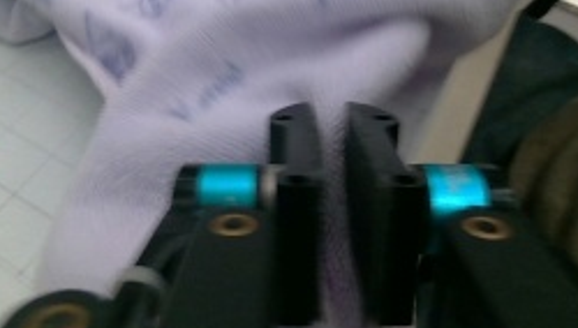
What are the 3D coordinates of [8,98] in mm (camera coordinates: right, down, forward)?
(-118, -28, 206)

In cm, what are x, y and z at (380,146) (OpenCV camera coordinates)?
(1.6, -0.3, 9.0)

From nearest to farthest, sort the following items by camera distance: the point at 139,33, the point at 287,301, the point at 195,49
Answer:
the point at 287,301
the point at 195,49
the point at 139,33

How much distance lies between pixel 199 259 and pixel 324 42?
84 millimetres

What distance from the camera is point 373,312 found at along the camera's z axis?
8.5 centimetres

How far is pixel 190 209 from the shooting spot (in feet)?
0.269

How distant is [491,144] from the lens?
320 millimetres

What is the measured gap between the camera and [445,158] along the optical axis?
0.209 m

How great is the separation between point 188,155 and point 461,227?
66 millimetres

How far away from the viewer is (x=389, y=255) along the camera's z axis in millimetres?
82

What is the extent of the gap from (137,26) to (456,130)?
138mm

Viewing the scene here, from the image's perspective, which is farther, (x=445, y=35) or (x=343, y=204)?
(x=445, y=35)

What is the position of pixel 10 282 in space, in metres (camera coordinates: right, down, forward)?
(-0.094, 0.040, 0.170)

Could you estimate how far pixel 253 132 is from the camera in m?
0.118

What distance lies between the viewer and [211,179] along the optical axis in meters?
0.084

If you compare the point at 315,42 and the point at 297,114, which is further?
the point at 315,42

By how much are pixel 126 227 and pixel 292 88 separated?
5.2 centimetres

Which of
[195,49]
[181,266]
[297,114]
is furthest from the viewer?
[195,49]

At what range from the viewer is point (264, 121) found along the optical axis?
11.9 cm

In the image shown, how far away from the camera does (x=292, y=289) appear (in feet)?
0.278

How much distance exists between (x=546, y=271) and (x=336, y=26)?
0.283ft

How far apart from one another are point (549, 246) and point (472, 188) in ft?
0.051

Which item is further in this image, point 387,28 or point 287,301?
point 387,28
